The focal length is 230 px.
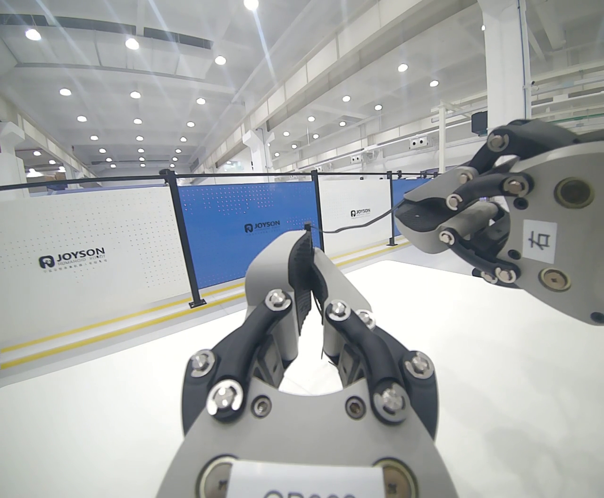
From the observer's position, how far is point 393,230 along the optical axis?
330.0cm

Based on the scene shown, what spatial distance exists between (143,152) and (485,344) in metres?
8.99

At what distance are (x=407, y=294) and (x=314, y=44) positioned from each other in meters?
7.47

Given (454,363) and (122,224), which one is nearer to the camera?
(454,363)

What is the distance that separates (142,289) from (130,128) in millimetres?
7231

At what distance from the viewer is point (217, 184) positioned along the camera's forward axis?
77.00 inches

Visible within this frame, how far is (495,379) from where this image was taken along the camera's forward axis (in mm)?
274

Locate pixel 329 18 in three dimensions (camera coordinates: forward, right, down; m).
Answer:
(4.827, 0.468, -5.320)

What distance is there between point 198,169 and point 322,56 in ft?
17.09

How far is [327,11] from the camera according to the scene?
462.0 cm

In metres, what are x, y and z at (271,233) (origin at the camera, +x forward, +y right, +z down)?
(2.319, -0.371, -0.170)

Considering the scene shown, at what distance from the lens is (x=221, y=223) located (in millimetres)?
1993

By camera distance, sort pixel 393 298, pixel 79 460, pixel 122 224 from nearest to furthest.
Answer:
pixel 79 460 < pixel 393 298 < pixel 122 224

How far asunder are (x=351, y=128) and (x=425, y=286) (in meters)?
8.26

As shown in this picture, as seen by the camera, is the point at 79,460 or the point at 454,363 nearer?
the point at 79,460

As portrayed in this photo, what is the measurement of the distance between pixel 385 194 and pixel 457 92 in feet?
17.81

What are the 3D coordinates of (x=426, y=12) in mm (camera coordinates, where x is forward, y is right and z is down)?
(4329, 2529, -5097)

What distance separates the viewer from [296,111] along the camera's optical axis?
737.3cm

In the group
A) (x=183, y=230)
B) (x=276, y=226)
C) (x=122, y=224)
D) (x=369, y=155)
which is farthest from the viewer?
(x=369, y=155)

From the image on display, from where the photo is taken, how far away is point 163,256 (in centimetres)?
164.6

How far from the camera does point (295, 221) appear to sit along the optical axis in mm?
2462

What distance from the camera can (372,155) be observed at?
756.6cm

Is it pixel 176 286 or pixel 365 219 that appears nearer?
pixel 176 286
